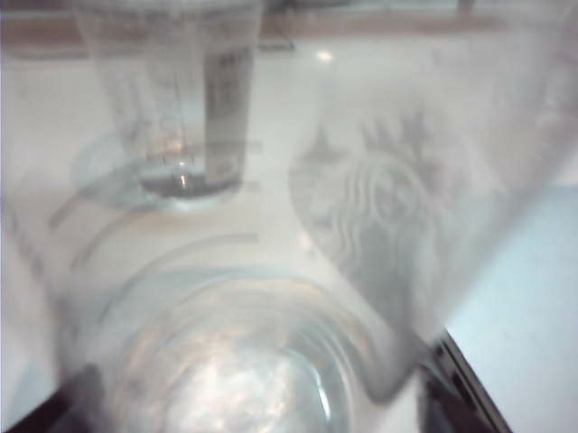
Pick the nearer of point (x=373, y=254) and point (x=548, y=182). Answer: point (x=373, y=254)
Can you tell how far point (x=556, y=392) is from the camera? No need to be exact. Answer: 5 inches
depth of point (x=18, y=74)
No need to be exact. Answer: 14 inches
How far is point (x=341, y=183) located from point (x=4, y=125)? No need to be exact. Answer: 9 inches
